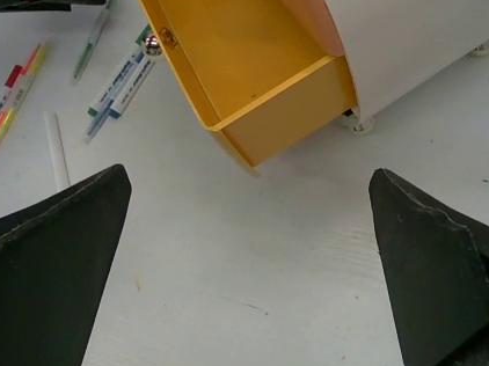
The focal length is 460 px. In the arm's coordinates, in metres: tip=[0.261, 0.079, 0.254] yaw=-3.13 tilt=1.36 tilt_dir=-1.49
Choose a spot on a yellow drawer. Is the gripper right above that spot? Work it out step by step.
Yellow drawer: at (230, 11)
Spot straight below the gripper: (346, 280)
Offset right in the image: about -0.065 m
Offset up in the image: about 0.195 m
Image right, in the arm's axes = (cos(yaw), sin(yaw)) = (cos(-3.13), sin(-3.13)) = (-1.000, -0.012)
Image up, in the arm's axes = (-sin(yaw), cos(yaw)) = (0.012, -1.000)
Move = offset right * image right + offset up * image up = -0.065 * (-1.000, -0.012) + 0.195 * (0.012, -1.000) = (0.067, -0.194) m
Target = tip + move = (0.261, 0.079) + (0.067, -0.194) = (0.328, -0.115) m
Distance to move = sqrt(0.067^2 + (-0.194)^2) = 0.205 m
Lined up (within 0.02 m)? 0.205 >= 0.02, so no
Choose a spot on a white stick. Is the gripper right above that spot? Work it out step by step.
White stick: at (50, 117)
Spot straight below the gripper: (346, 280)
Offset right in the image: about -0.315 m
Offset up in the image: about 0.182 m
Image right, in the arm's axes = (cos(yaw), sin(yaw)) = (cos(-3.13), sin(-3.13)) = (-1.000, -0.012)
Image up, in the arm's axes = (-sin(yaw), cos(yaw)) = (0.012, -1.000)
Move = offset right * image right + offset up * image up = -0.315 * (-1.000, -0.012) + 0.182 * (0.012, -1.000) = (0.317, -0.178) m
Target = tip + move = (0.261, 0.079) + (0.317, -0.178) = (0.578, -0.099) m
Distance to move = sqrt(0.317^2 + (-0.178)^2) = 0.364 m
Lined up (within 0.02 m)? 0.364 >= 0.02, so no
